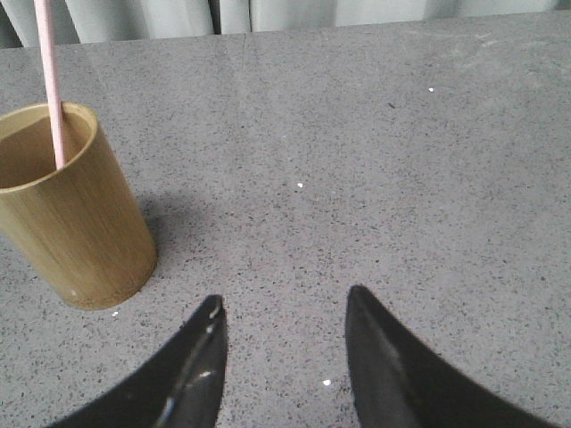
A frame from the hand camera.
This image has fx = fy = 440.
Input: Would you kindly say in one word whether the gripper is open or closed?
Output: Open
Input: camera-to-point at <271, 98> minus camera-to-cylinder located at <76, 215>?
Output: about 243 millimetres
Input: please estimate depth for the chopstick located at <49, 80>
Output: about 277 millimetres
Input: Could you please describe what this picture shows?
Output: A golden-brown cup holding a thin pink stick stands on a speckled grey surface, with two dark gripper fingers in view at the bottom.
Input: Looking at this photo, what's the depth of the point at <257, 185>?
Output: about 406 millimetres
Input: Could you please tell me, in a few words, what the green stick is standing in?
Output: The stick is pink, not green; it's in a cup.
